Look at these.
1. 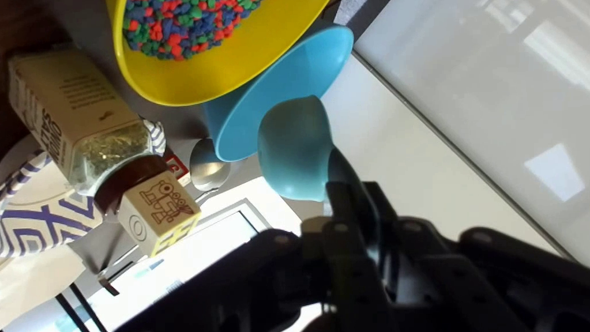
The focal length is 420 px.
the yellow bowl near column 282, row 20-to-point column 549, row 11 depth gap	1.149 m
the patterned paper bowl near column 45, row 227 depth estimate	0.349 m
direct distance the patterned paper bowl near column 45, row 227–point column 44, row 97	0.167 m
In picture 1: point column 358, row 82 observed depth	1.817 m
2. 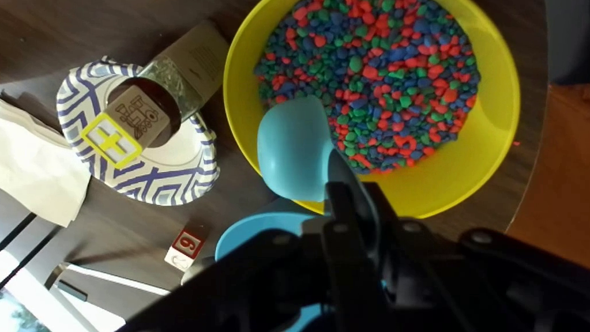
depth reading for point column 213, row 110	0.381 m
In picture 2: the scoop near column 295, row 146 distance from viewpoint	0.201 m
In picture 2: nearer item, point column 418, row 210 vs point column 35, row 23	point column 418, row 210
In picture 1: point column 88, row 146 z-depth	0.222 m
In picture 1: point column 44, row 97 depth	0.227 m
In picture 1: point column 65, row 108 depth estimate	0.229 m
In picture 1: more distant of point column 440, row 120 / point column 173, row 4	point column 440, row 120
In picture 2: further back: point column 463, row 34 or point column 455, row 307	point column 463, row 34
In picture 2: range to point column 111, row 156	0.236 m
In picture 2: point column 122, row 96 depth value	0.233 m
